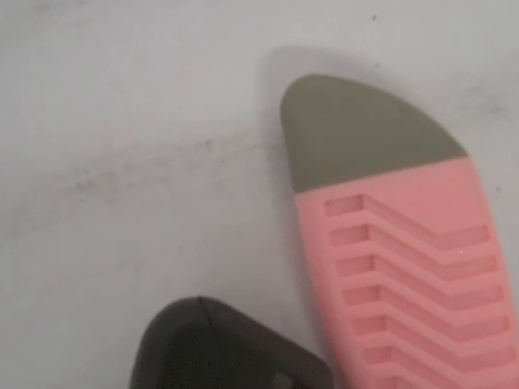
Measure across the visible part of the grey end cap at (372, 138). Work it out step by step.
Physical size ≈ 1.8 cm
Edges: (360, 82), (380, 173)
Size in the image = √((380 - 360)² + (173 - 82)²) = 93 px
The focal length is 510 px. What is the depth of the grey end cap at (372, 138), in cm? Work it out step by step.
Depth = focal length · physical size / size in the image = 510 · 1.8 / 93 = 9.9 cm
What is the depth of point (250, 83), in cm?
10.3
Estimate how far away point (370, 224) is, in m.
0.09
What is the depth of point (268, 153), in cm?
10.3
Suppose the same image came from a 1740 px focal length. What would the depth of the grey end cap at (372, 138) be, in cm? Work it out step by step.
Depth = focal length · physical size / size in the image = 1740 · 1.8 / 93 = 33.7 cm
